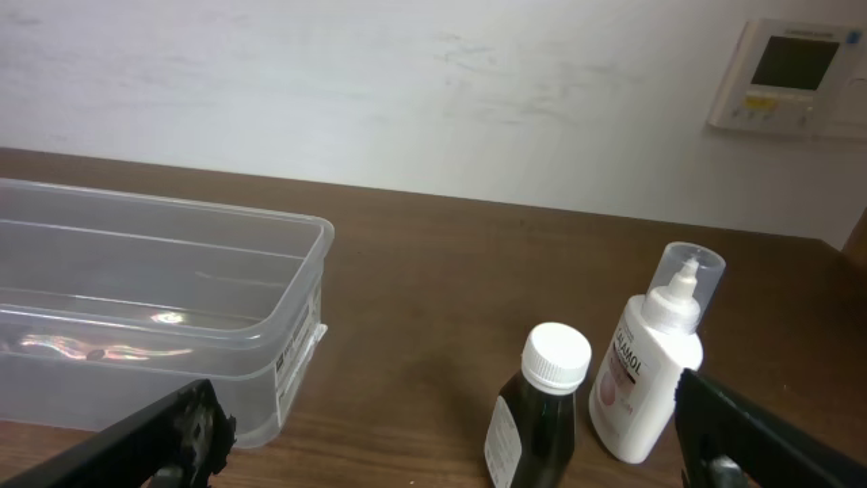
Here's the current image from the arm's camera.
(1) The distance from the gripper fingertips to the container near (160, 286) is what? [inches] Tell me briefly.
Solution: I estimate 13.5 inches.
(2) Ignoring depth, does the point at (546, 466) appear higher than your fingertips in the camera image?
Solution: No.
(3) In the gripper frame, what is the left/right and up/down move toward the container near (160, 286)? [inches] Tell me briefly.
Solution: Move 8.7 inches to the left and 4.3 inches down.
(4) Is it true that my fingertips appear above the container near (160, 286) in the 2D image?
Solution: No.
